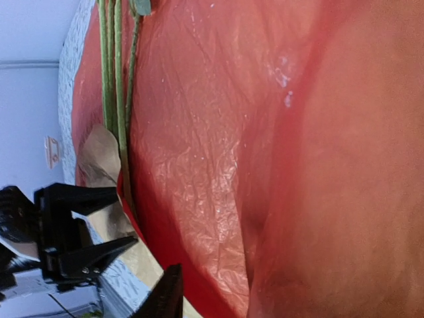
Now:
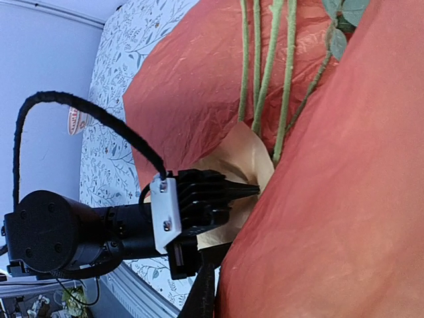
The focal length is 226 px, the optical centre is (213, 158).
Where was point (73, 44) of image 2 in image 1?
[37, 88]
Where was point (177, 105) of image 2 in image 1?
[89, 117]
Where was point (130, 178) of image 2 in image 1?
hidden
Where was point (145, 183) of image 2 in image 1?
hidden
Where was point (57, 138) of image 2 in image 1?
[42, 175]
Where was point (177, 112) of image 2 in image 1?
[89, 123]
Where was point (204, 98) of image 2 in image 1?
[97, 103]
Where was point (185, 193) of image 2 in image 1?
moved
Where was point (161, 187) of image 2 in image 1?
moved
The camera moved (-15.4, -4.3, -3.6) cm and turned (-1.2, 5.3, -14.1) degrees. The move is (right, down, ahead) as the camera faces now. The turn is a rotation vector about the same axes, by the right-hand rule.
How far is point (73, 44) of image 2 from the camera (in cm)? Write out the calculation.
Match in image 1: (37, 88)
Lens distortion: too large to triangulate
Depth by eye ≈ 64.0 cm
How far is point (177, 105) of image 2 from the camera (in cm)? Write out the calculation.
Match in image 1: (89, 117)
Lens distortion: too large to triangulate
Depth by eye ≈ 34.5 cm
